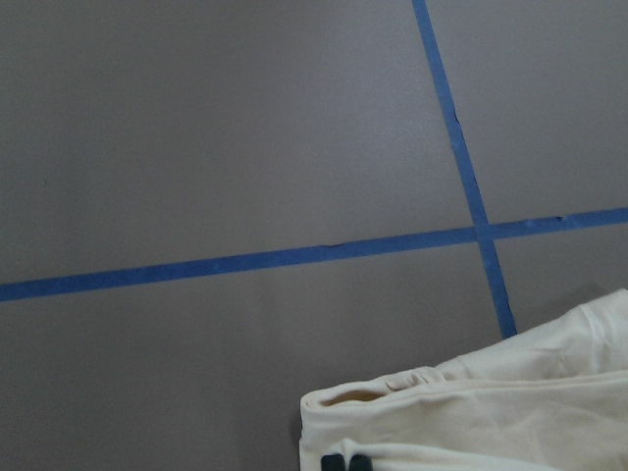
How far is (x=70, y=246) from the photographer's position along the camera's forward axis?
270 millimetres

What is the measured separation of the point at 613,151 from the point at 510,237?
102 mm

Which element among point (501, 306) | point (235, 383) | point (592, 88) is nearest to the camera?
point (235, 383)

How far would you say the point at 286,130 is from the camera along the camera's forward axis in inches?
11.82

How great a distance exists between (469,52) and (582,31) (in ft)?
0.299

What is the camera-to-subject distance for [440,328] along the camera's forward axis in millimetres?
268

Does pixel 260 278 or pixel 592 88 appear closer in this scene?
pixel 260 278

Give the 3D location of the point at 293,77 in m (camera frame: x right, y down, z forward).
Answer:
(-0.014, -0.110, 0.312)

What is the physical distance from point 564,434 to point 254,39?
0.305m

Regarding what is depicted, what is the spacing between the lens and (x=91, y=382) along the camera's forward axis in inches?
9.81

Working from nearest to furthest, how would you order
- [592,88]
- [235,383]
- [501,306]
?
[235,383] < [501,306] < [592,88]

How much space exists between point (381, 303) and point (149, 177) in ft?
0.534

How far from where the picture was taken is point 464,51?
326mm

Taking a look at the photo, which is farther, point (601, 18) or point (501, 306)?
point (601, 18)

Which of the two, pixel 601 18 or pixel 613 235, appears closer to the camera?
pixel 613 235

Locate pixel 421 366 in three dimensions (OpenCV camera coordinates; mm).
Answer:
(61, 73, 260)

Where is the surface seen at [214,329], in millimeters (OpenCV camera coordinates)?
(-57, 52, 261)

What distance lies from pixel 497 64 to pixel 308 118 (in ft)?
0.466

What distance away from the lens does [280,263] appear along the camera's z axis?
0.275 meters

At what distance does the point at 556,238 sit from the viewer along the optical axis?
28.8cm

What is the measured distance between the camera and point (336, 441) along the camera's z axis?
0.227 metres

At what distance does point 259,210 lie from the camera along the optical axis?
0.930 ft

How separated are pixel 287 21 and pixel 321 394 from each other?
25.3cm
